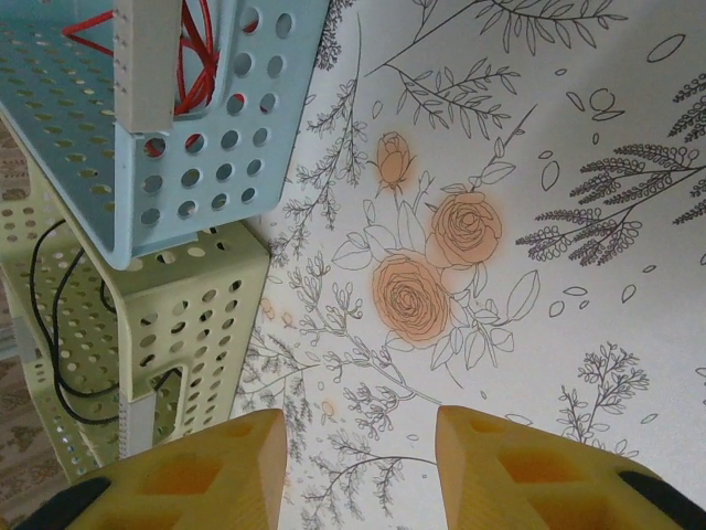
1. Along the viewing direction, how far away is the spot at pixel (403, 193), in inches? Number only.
6.6
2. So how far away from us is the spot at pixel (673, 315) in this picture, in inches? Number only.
4.5
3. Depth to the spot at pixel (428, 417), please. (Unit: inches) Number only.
7.4
